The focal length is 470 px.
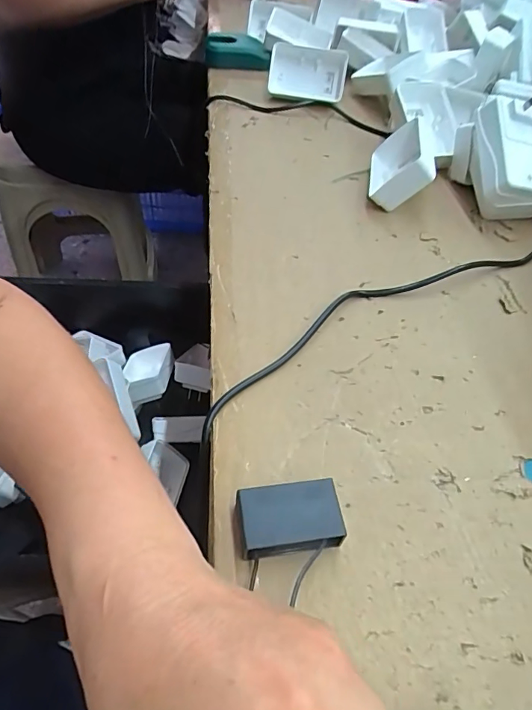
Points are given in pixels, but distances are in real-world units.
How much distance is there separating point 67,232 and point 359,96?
123.9cm

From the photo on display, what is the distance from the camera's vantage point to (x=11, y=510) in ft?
1.606

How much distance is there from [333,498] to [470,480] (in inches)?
3.35

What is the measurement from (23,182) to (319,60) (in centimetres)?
73.5

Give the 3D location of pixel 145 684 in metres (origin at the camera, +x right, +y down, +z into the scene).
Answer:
(-0.032, 0.088, 0.126)

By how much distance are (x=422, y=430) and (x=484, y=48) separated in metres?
0.479

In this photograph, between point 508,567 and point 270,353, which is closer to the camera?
point 508,567

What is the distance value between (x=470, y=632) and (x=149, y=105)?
924 millimetres

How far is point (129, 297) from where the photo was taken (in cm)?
60.8

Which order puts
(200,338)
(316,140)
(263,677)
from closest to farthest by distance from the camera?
(263,677), (316,140), (200,338)

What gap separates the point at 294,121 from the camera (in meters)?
0.550

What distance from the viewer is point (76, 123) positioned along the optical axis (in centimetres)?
86.6

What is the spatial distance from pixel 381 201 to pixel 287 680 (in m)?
0.386

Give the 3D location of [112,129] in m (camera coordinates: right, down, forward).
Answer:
(-0.283, -0.416, 0.867)

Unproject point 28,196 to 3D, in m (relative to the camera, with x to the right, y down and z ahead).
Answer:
(-0.534, -0.356, 1.052)

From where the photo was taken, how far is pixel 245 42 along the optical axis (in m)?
0.634

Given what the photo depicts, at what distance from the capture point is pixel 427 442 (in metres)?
0.273

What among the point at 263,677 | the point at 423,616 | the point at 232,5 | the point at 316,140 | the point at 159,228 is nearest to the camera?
the point at 263,677

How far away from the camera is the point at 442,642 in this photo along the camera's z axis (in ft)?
0.676

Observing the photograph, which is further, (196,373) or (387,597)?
(196,373)

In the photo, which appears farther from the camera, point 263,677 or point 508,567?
point 508,567

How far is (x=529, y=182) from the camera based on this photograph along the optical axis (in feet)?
1.304

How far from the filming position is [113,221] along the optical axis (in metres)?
1.105
